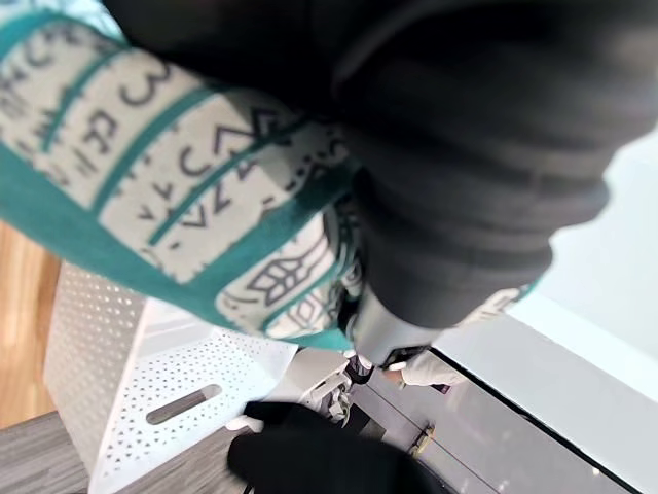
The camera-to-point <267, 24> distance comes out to 6cm.
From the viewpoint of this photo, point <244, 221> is 7cm away.
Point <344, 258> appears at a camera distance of 8cm.
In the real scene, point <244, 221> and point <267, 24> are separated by 4cm, point to point.
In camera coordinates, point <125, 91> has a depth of 6cm.
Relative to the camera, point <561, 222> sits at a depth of 7cm.
